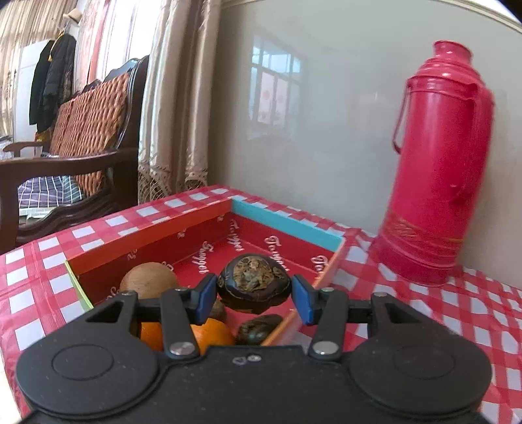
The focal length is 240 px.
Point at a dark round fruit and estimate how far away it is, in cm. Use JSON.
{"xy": [253, 283], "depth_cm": 11.7}
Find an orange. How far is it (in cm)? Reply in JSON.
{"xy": [212, 331], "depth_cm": 15.3}
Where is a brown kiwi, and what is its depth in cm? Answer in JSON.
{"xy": [149, 279], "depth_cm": 18.5}
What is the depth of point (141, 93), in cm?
61.0
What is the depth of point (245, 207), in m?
0.330
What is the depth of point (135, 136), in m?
0.651
